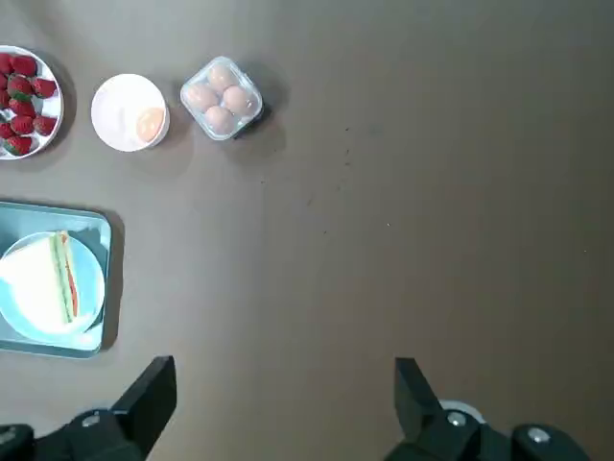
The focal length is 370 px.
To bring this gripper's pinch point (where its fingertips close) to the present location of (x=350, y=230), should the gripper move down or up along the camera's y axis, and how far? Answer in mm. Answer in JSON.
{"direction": "up", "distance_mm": 58}

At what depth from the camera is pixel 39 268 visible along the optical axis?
56.7cm

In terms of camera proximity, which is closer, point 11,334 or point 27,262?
point 27,262

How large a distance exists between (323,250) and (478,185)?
270 mm

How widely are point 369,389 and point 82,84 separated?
27.63 inches

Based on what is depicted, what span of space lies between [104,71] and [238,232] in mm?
350

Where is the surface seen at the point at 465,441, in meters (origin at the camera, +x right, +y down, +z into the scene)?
(0.037, 0.050, 0.087)

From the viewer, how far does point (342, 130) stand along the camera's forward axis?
60.2 cm

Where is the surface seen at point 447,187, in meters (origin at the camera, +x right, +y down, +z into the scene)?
(0.225, -0.072, 0.600)

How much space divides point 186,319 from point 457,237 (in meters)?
0.470

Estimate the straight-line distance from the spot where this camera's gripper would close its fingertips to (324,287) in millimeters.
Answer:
464

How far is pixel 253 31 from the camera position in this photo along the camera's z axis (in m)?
0.600

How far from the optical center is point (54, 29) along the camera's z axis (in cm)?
61.3

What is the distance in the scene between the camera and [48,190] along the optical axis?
24.69 inches

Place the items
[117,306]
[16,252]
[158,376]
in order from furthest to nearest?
1. [117,306]
2. [16,252]
3. [158,376]

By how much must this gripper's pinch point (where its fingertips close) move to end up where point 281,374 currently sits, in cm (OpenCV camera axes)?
(-3.7, 18.5, 47.1)

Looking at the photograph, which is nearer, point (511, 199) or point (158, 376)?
point (158, 376)

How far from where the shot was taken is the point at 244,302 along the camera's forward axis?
62.3 cm

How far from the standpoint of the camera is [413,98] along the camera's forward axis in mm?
595

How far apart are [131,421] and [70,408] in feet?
2.289

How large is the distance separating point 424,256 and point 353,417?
0.296 m

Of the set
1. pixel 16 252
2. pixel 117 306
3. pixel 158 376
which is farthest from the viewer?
pixel 117 306

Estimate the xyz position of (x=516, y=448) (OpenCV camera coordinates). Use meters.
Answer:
(0.051, 0.053, 0.091)

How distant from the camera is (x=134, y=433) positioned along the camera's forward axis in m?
0.107

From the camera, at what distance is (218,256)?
621 mm

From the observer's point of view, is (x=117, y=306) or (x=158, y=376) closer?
(x=158, y=376)

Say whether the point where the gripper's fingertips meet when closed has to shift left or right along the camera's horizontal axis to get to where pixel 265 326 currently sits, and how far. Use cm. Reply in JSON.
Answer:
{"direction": "left", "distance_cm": 6.4}
